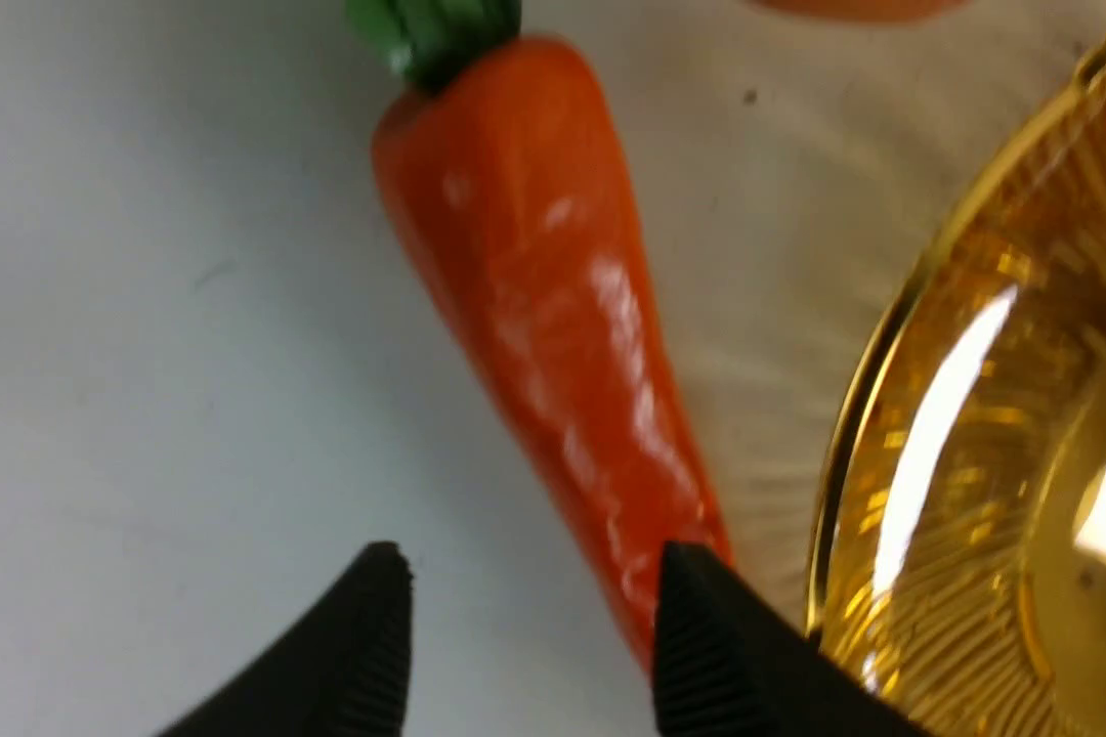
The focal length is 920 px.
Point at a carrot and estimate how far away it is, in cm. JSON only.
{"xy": [499, 157], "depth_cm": 13.4}
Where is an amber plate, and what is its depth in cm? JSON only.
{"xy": [990, 592], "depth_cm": 20.0}
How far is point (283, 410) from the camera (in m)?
0.173
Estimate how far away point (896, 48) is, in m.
0.179
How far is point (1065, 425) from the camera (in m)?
0.196
